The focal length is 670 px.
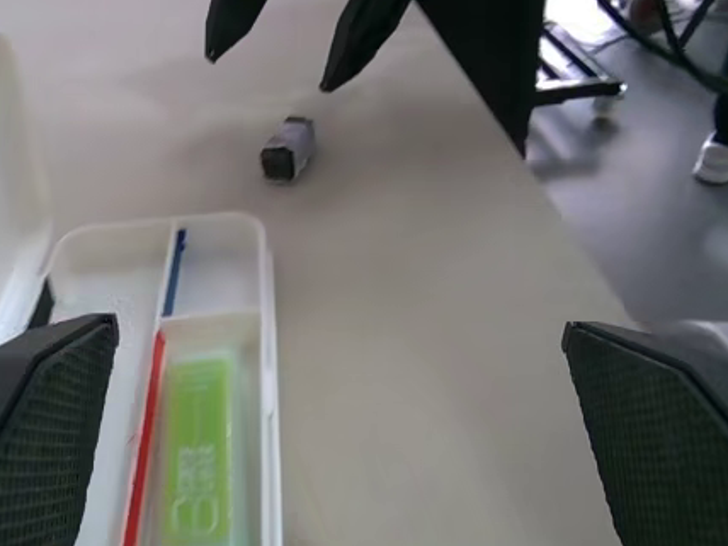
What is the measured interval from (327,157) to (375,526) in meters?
0.210

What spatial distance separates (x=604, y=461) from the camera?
0.303 ft

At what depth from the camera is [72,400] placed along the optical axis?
0.259 feet

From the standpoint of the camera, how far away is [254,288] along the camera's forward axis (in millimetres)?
270

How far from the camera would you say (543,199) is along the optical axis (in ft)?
1.046

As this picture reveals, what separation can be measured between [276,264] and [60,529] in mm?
213

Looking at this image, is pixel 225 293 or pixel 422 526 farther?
pixel 225 293

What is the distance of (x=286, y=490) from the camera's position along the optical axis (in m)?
0.201

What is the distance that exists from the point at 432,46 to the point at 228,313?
277mm

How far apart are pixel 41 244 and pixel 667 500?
258 mm

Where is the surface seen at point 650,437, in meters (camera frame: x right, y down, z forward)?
(0.033, 0.019, 0.081)

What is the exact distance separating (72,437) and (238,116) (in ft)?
1.089

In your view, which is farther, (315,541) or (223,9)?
(223,9)

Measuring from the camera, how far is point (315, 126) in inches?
14.84

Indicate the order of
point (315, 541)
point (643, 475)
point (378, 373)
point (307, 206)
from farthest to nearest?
point (307, 206)
point (378, 373)
point (315, 541)
point (643, 475)

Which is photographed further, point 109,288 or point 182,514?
point 109,288

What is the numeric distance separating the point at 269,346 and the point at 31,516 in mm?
178

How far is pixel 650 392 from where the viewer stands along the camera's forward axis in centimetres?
8.1

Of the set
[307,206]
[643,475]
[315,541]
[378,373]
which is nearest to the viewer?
[643,475]

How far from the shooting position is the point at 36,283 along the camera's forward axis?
25.7 centimetres

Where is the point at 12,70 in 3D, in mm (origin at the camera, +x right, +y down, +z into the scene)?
(-125, -73, 230)

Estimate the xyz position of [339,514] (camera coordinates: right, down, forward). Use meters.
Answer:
(-0.007, 0.071, 0.194)

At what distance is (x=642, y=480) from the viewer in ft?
0.272
